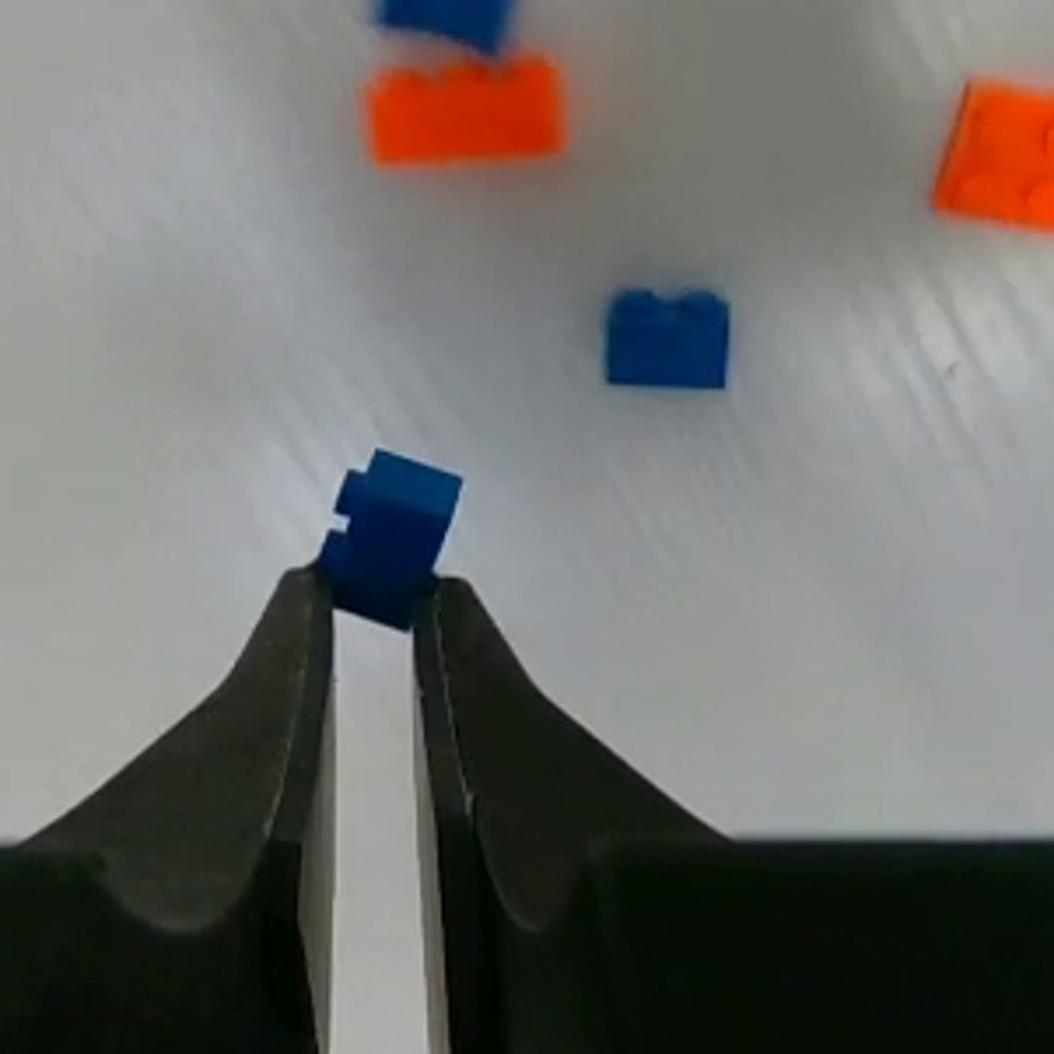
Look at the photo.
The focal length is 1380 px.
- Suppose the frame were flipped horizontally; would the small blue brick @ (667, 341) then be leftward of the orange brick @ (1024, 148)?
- no
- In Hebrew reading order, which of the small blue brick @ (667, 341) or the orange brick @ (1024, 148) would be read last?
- the small blue brick
